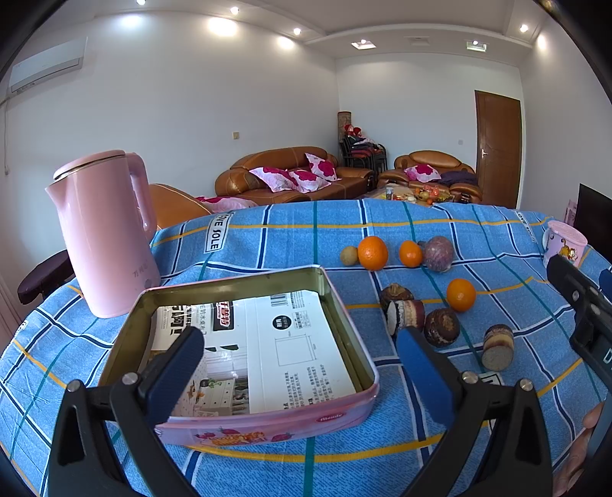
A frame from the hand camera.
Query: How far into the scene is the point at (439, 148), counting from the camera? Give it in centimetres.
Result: Approx. 309.8 centimetres.
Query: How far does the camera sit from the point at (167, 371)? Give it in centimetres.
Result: Approx. 6.8 centimetres.
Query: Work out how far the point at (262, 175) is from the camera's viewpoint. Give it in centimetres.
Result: Approx. 219.3 centimetres.
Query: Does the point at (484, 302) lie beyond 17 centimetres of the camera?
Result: Yep.
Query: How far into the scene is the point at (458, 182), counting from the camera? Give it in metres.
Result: Approx. 2.569 metres.
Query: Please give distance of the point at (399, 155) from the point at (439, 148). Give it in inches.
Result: Approx. 29.4 inches.
